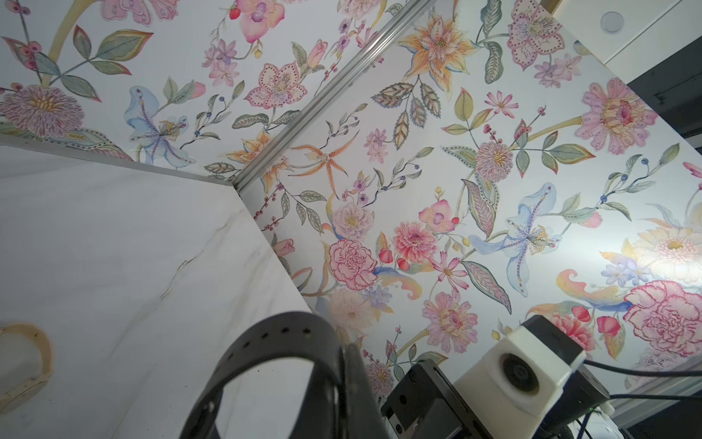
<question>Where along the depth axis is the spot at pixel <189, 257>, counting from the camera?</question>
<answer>484 mm</answer>
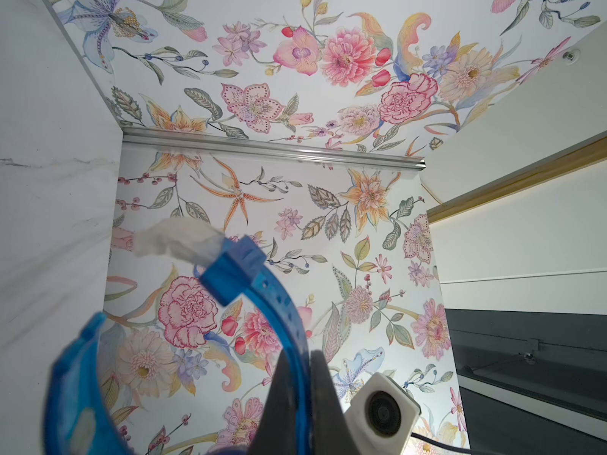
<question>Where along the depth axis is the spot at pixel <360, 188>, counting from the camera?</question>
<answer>870 mm</answer>
